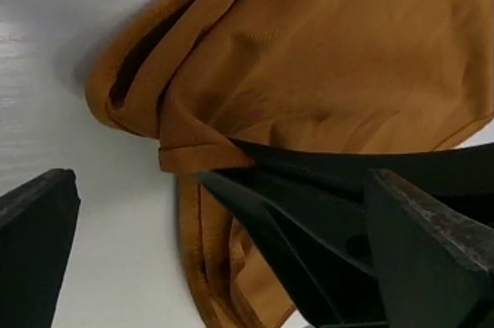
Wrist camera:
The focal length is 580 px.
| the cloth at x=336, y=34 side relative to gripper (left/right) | Right. |
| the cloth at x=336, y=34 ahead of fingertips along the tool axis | 11 centimetres. |
